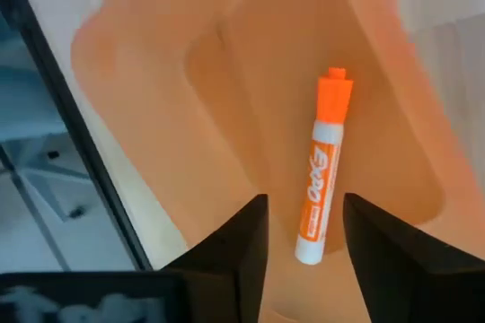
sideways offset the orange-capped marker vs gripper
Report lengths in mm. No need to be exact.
Looks like 9 mm right.
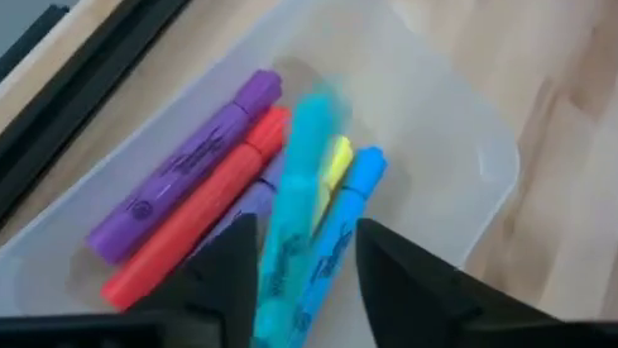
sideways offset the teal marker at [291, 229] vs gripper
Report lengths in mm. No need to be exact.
Looks like 3 mm left.
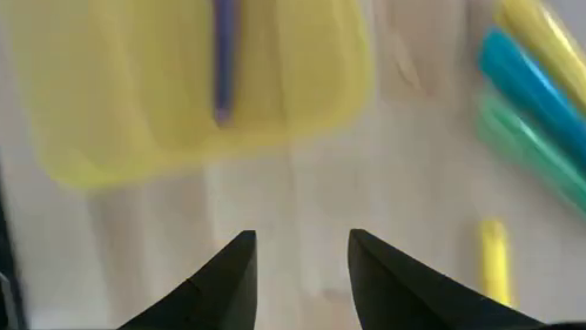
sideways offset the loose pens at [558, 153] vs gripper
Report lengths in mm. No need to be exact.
Looks like 104 mm right.
